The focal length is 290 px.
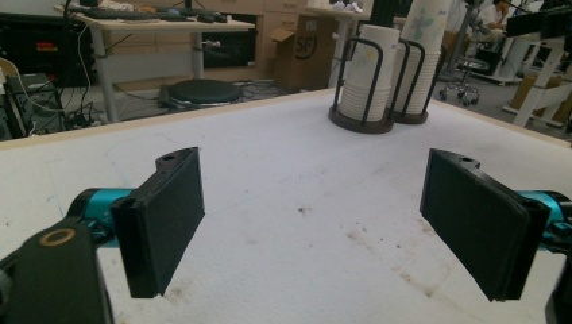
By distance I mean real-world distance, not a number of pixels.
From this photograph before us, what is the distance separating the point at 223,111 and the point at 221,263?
1.009 ft

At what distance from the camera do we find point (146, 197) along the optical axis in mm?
71

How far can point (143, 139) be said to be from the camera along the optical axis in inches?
14.25

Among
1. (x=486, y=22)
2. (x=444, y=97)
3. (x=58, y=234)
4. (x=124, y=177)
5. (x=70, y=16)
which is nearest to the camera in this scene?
(x=58, y=234)

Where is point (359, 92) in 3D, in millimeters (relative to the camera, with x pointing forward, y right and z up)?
(440, 110, 105)

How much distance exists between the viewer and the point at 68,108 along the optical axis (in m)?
1.96

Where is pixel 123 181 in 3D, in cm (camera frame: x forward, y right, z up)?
(28.4, -15.9, -1.9)

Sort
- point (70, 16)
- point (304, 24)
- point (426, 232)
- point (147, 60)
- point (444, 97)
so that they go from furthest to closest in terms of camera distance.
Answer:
point (444, 97) > point (304, 24) > point (147, 60) > point (70, 16) > point (426, 232)

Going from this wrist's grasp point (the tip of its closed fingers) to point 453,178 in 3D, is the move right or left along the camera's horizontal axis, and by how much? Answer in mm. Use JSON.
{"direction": "right", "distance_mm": 40}

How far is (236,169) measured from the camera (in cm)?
32.4

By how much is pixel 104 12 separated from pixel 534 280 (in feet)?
5.32

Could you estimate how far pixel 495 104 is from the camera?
311.6 centimetres

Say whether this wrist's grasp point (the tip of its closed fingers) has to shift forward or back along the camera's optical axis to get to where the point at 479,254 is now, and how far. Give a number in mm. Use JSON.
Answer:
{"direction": "back", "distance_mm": 37}

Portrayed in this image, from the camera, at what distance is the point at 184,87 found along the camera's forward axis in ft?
4.12

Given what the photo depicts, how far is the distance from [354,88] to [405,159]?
135 mm

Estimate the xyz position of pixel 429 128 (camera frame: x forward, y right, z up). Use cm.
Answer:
(49.7, 24.4, 5.7)

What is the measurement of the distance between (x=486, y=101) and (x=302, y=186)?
3.67 metres

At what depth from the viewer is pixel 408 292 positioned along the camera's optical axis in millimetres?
206

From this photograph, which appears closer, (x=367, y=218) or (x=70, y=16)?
(x=367, y=218)

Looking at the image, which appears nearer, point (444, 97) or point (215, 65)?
point (215, 65)

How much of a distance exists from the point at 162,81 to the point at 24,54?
876mm

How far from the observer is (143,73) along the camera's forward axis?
1.86 metres

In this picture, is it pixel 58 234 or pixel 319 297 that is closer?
pixel 58 234

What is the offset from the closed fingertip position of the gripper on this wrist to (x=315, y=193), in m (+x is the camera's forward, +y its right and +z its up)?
(0.186, 0.020, -0.025)

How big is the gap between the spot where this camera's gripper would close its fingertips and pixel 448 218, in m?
0.05

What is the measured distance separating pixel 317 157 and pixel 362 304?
0.20 meters

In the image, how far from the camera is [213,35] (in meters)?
2.57
